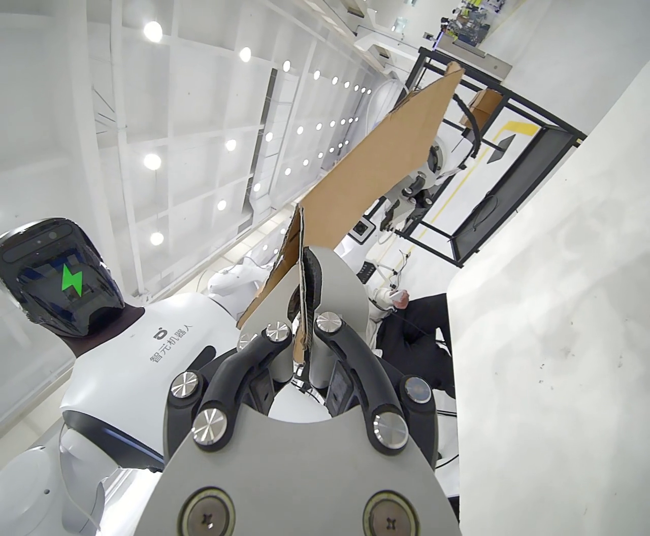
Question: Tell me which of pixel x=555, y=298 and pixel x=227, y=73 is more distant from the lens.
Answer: Pixel x=227, y=73.

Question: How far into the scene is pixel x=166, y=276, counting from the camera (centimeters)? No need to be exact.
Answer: 452 centimeters.

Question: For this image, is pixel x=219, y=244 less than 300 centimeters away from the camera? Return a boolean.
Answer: False

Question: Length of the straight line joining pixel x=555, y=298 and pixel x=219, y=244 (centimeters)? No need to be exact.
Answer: 529 centimeters.

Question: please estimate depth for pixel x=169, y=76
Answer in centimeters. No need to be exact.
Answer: 284 centimeters.

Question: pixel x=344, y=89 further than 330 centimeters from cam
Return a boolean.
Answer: True

